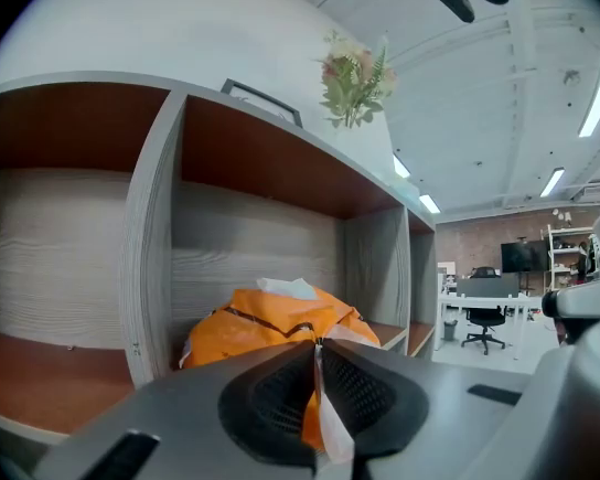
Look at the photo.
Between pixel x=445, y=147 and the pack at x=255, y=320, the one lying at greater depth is pixel x=445, y=147.
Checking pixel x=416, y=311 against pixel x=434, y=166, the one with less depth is pixel x=416, y=311.
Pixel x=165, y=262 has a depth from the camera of 13.5 centimetres.
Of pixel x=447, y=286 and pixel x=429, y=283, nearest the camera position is pixel x=429, y=283.
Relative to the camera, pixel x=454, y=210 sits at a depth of 364.7 centimetres.
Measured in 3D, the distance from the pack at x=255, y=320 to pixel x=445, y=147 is 330.2 centimetres.
